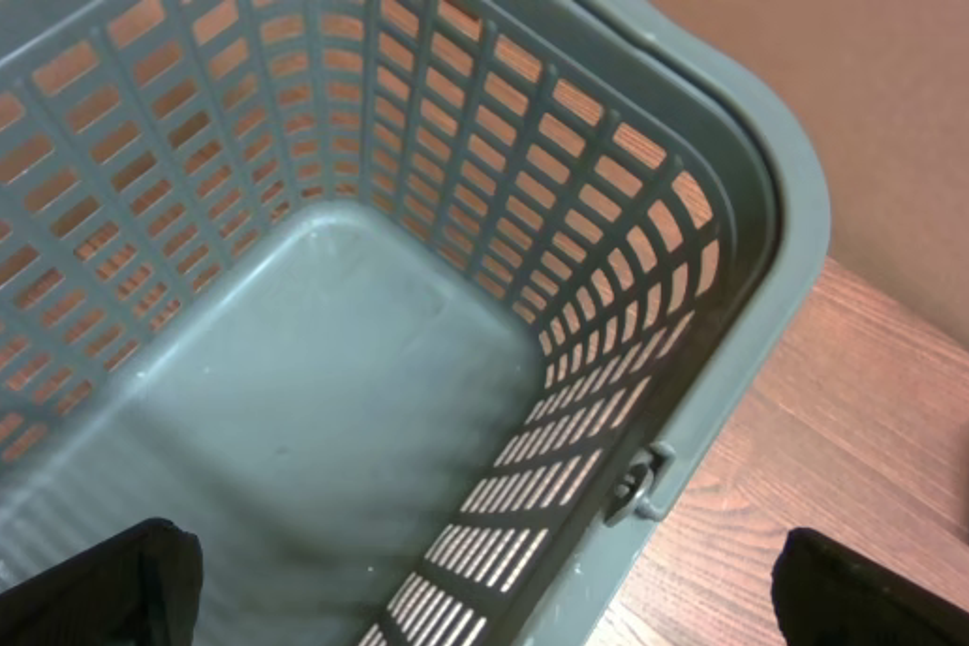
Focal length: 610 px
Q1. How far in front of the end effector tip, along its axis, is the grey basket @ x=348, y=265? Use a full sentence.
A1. Only counting the approach direction, the grey basket @ x=348, y=265 is forward of the fingertip plane by 37.1 centimetres.

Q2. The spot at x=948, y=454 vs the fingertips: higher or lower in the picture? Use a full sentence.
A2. In the picture, the spot at x=948, y=454 appears higher than the fingertips.

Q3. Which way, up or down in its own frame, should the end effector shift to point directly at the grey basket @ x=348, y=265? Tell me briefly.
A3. Move the gripper down.

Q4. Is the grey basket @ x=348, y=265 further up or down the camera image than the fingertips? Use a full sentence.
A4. The grey basket @ x=348, y=265 is further up in the camera image.

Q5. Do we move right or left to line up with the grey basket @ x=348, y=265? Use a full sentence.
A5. In this image, the grey basket @ x=348, y=265 sits on the gripper's left.

